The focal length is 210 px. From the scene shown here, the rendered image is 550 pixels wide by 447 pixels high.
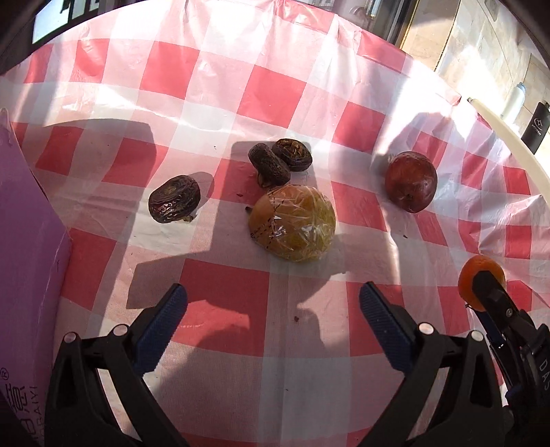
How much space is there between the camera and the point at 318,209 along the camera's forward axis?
138 mm

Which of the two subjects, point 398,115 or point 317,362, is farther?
point 398,115

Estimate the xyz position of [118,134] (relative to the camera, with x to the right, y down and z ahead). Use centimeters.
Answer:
(-16.4, -9.6, 16.2)

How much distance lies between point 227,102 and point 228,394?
233 millimetres

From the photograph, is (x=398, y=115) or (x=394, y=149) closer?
(x=398, y=115)

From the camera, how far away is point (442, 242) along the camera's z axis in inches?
7.96

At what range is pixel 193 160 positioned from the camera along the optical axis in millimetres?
187

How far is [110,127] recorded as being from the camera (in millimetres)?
156

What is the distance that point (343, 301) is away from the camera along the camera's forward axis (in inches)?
5.28

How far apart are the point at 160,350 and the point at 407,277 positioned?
0.623 ft

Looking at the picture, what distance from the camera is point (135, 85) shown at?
145 millimetres

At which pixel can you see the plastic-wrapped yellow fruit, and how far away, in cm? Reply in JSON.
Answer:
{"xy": [293, 222], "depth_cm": 13.3}

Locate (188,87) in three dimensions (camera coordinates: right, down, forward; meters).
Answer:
(-0.083, -0.135, 0.160)

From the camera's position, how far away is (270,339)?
110mm

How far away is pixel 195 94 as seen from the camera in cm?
16.7

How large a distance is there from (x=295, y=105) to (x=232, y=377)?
22.9 cm

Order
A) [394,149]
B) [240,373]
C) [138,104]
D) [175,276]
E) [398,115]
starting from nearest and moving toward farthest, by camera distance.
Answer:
[240,373]
[175,276]
[138,104]
[398,115]
[394,149]

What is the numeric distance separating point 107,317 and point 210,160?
0.531ft
